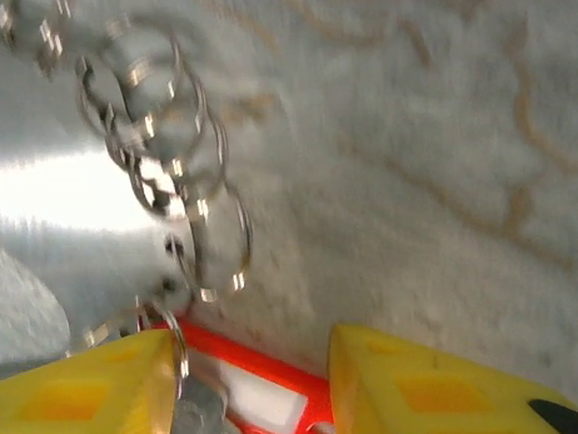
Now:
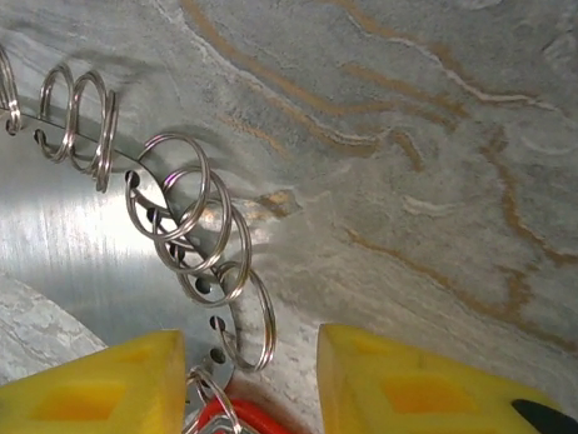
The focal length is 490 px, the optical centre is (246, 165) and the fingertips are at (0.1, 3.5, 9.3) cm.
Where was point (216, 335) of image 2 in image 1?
[172, 259]
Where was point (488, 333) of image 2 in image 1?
[482, 254]
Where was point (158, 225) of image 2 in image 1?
[112, 129]
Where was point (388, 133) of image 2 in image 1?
[396, 22]
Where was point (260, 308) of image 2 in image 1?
[231, 232]
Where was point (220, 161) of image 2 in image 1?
[194, 54]
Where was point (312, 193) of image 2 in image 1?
[300, 93]
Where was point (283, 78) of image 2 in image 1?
out of view
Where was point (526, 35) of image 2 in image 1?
out of view
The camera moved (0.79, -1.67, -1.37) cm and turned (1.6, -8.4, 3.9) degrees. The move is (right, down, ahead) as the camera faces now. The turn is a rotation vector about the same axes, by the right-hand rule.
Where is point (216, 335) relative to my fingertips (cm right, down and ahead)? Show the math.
Match in image 1: (172, 259)
Lens distortion: small
With the camera's turn undone = (172, 259) rotated by (-1.6, 8.4, -3.9) degrees = (251, 275)
Shift in y = 275 - 335 = -60 px
Pixels from centre = 275 - 165 = 110 px
Depth = (focal length × move down - pixels from centre × move ahead) / shift = (490 × (-1.67) - 110 × (-1.37)) / (-60) = (-818.3 - (-150.7)) / (-60) = -667.6 / (-60) = 11.1 cm
Right of the camera = (x - centre x) × depth / focal length = (216 - 246) × 11.1 / 490 = -0.7 cm
Down from the camera = (y - centre y) × depth / focal length = (335 - 165) × 11.1 / 490 = 3.9 cm
From the fingertips = (right, down, depth) - fingertips = (-0.7, 3.9, 11.1) - (0.1, 3.5, 9.3) = (-0.8, 0.4, 1.8) cm
Is that point where the fingertips would close? maybe
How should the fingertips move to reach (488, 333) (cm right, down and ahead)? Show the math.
Match in image 1: (482, 254)
Lens distortion: small
With the camera's turn undone = (482, 254) rotated by (-1.6, 8.4, -3.9) degrees = (586, 256)
Shift in x = 586 - 488 = 98 px
Pixels from centre = 586 - 246 = 340 px
Depth = (focal length × move right - pixels from centre × move ahead) / shift = (490 × 0.79 - 340 × (-1.37)) / 98 = (387.1 - (-465.8)) / 98 = 852.9 / 98 = 8.7 cm
Right of the camera = (x - centre x) × depth / focal length = (488 - 246) × 8.7 / 490 = 4.3 cm
Down from the camera = (y - centre y) × depth / focal length = (333 - 165) × 8.7 / 490 = 3.0 cm
From the fingertips = (right, down, depth) - fingertips = (4.3, 3.0, 8.7) - (0.1, 3.5, 9.3) = (4.2, -0.5, -0.6) cm
Is that point where the fingertips would close? maybe
